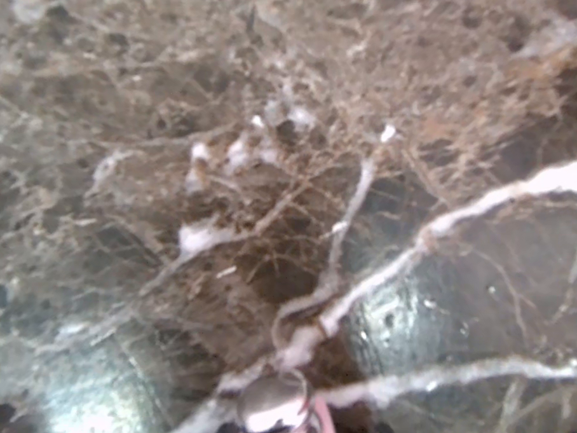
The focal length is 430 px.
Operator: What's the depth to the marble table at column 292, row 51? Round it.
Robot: 0.09 metres
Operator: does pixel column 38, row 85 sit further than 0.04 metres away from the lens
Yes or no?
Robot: yes
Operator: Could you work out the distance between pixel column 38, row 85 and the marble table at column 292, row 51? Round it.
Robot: 0.05 metres
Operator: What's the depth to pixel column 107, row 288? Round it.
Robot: 0.10 metres
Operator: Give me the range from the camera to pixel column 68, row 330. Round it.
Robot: 0.10 metres
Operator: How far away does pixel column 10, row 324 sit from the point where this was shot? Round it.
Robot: 0.10 metres
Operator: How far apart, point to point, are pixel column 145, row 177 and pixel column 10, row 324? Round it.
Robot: 0.04 metres
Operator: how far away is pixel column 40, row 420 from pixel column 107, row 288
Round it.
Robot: 0.03 metres
